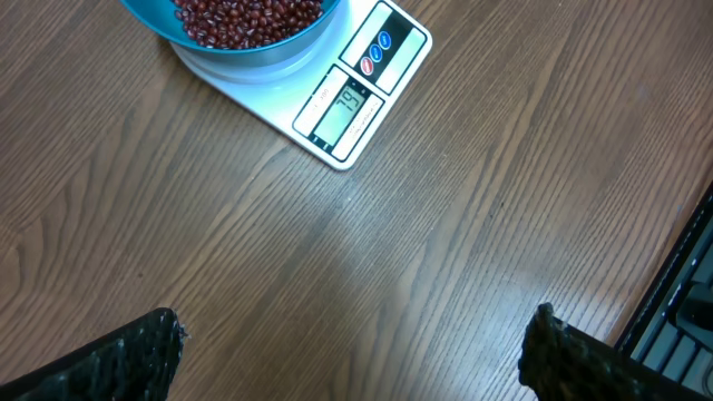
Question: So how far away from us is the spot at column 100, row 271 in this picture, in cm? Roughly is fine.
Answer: 30 centimetres

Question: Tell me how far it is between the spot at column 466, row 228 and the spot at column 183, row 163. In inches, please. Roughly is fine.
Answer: 10 inches

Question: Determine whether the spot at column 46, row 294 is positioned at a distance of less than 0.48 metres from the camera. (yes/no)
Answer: Yes

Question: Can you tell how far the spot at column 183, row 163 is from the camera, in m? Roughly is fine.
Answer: 0.32 metres

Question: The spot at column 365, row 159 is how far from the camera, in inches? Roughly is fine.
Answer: 13 inches

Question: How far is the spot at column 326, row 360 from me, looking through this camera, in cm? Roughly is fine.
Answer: 32 centimetres

